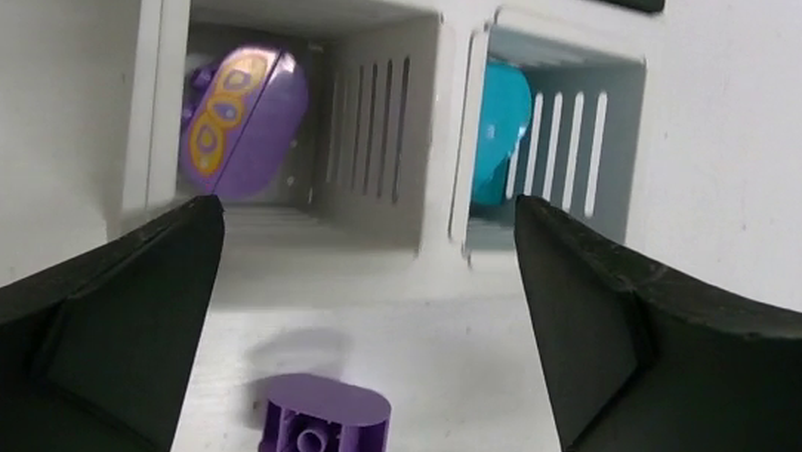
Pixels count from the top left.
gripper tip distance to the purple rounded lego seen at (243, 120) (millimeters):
94
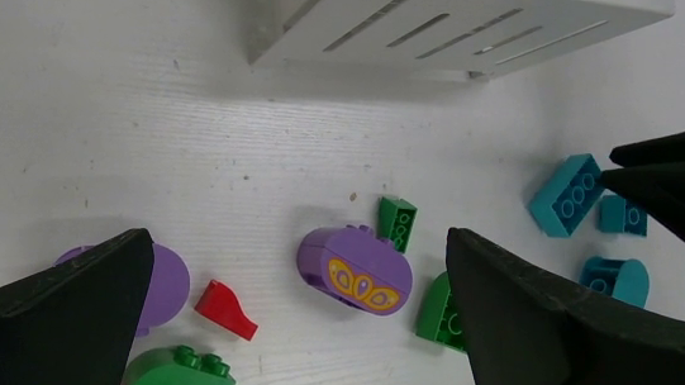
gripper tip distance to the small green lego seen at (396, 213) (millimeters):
171
